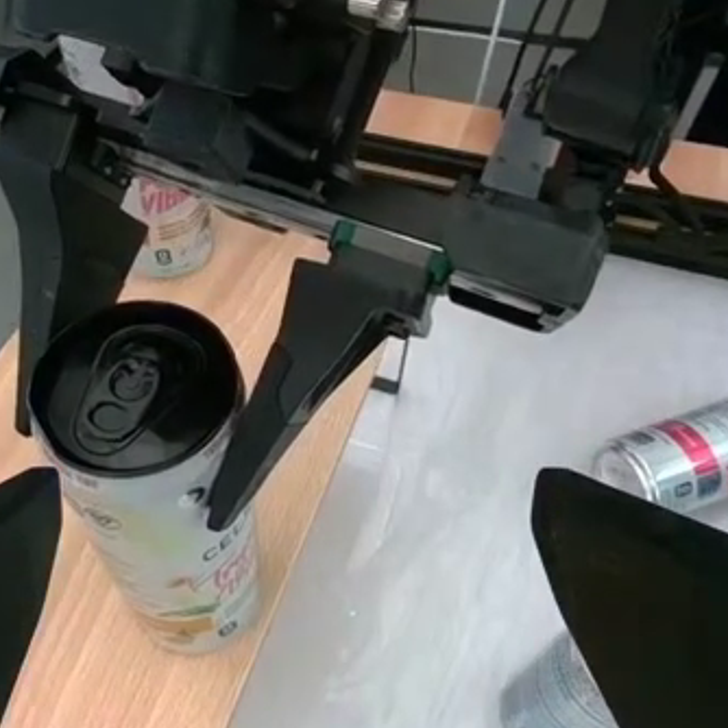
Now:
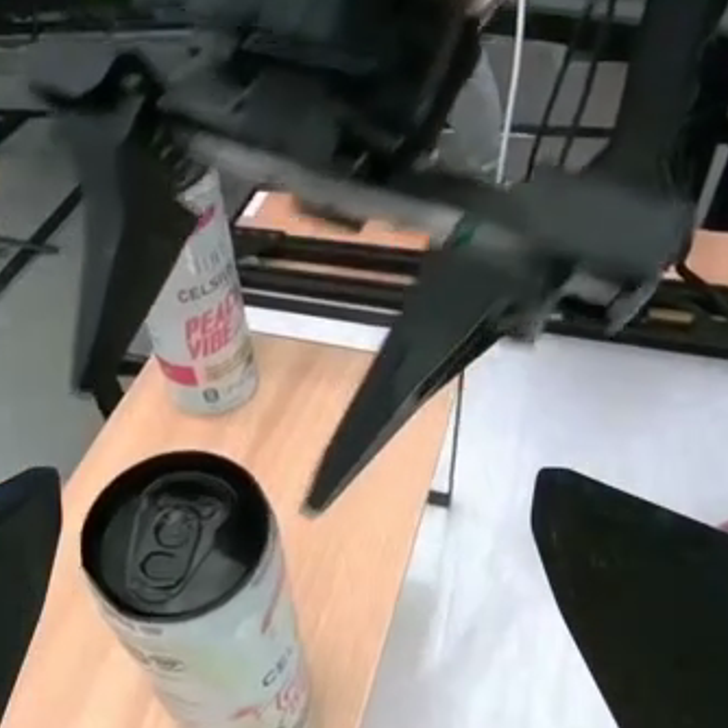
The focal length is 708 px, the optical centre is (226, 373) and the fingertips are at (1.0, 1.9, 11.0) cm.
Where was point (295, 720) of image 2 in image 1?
[232, 599]
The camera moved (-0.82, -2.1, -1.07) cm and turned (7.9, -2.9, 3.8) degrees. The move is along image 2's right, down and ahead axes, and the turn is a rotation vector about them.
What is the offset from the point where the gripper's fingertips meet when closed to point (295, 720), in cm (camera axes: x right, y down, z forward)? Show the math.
Match in image 1: (232, 599)
Lens distortion: small
Without the rotation = (232, 599) rotated by (-7.9, 2.9, -3.8) degrees = (288, 711)
Parallax in y = 711 - 720 = -9 px, too small to triangulate
Depth by eye ~ 27.2 cm
Right of the camera = (x - centre x) * depth / focal length = (295 - 226) * 27.2 / 708 = 2.7 cm
Down from the camera = (y - centre y) * depth / focal length = (720 - 373) * 27.2 / 708 = 13.3 cm
From the fingertips = (right, down, depth) - fingertips = (2.7, 13.3, 27.2) - (1.0, 1.9, 11.0) = (1.7, 11.4, 16.2) cm
Between the fingers? no
